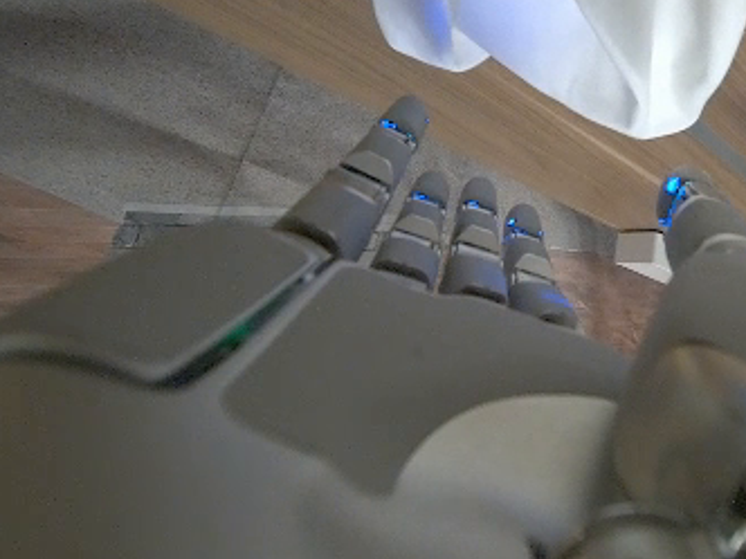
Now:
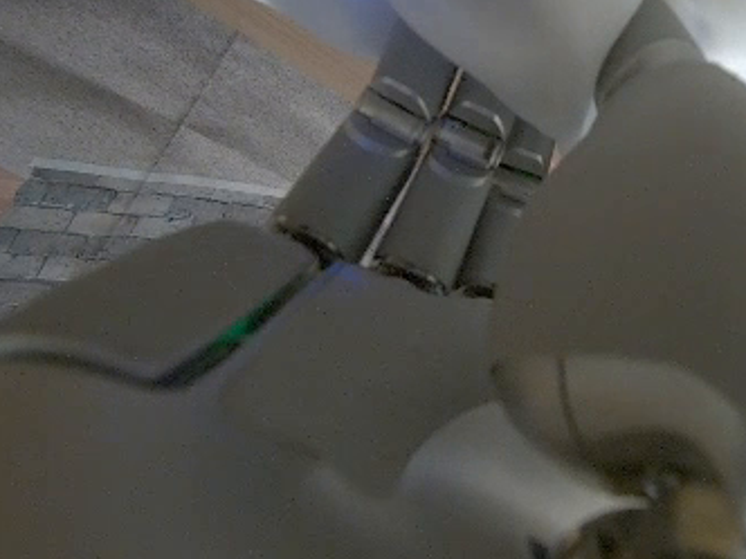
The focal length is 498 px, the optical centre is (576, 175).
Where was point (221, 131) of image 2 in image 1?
[277, 162]
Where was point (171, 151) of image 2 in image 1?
[237, 185]
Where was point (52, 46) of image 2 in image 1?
[129, 102]
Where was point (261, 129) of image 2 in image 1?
[311, 156]
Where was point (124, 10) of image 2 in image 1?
[183, 64]
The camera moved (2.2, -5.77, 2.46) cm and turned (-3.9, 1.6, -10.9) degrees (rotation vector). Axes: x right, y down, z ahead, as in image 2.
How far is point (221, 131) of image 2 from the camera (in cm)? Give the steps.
Match in image 1: (277, 162)
Lens distortion: small
With the camera's turn undone = (277, 162) rotated by (3.9, -1.6, 10.9) degrees = (267, 68)
Shift in y = 68 - 131 = -63 px
Pixels from centre = 68 - 175 = -107 px
Depth = (focal length * move down - pixels from centre * move ahead) / shift = (498 * (-5.77) - (-107) * 2.46) / (-63) = (-2873.46 - (-263.22)) / (-63) = -2610.24 / (-63) = 41.4 cm
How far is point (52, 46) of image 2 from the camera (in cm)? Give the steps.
Match in image 1: (129, 102)
Lens distortion: small, but non-square pixels can throw off triangulation
Depth ≈ 32.8 cm
